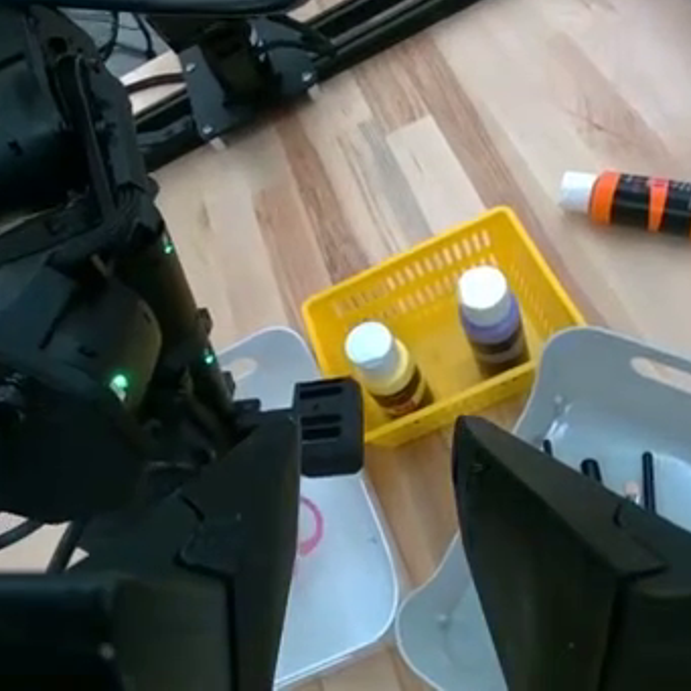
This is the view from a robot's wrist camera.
Operator: If I nudge the orange bottle at pixel (665, 205) horizontally to decrease its separation from the gripper, does it move right or left?
Robot: left
Operator: Nudging the orange bottle at pixel (665, 205) sideways with fingers on its left side in the camera's view: toward the gripper or away from the gripper?
Robot: away from the gripper
